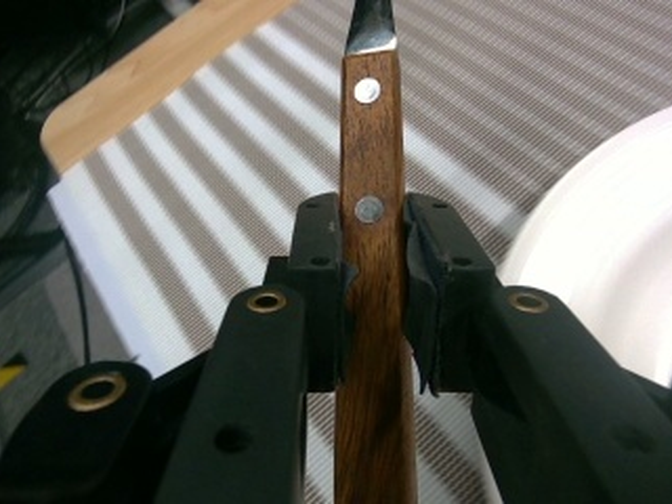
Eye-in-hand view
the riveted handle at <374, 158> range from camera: 4.1 inches
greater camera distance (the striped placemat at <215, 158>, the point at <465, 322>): the striped placemat at <215, 158>
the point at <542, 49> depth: 8.4 inches
